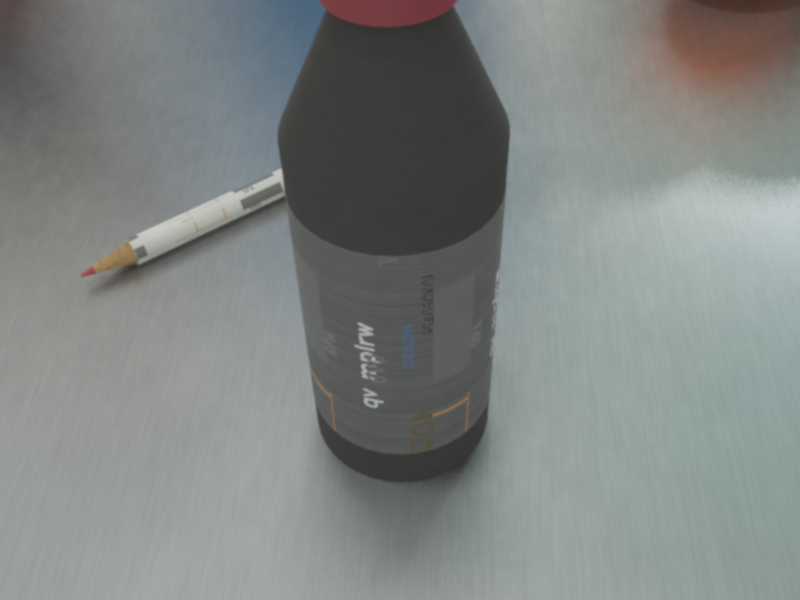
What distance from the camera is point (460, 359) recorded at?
0.817ft

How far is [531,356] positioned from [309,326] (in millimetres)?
93

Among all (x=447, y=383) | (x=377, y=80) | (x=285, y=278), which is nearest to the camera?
(x=377, y=80)

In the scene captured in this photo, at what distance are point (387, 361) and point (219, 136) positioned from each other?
19.6 cm

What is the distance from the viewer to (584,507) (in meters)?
0.276

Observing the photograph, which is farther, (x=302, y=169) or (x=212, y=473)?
(x=212, y=473)

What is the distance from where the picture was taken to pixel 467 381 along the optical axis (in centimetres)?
25.9

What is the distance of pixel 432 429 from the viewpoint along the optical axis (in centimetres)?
26.5

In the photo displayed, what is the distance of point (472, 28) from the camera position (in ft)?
1.498

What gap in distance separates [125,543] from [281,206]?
0.149 metres

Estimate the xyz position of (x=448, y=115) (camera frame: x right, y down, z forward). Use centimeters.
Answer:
(1.0, -3.9, 19.9)

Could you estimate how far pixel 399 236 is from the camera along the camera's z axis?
210mm

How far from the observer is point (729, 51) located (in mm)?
438

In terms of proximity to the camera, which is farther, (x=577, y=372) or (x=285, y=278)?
(x=285, y=278)

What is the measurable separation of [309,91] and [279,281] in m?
0.145

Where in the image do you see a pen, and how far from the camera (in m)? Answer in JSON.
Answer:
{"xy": [193, 223], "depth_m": 0.351}

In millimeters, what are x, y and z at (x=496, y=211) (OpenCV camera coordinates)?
(23, -21, 223)

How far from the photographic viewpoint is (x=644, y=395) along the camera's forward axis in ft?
0.994
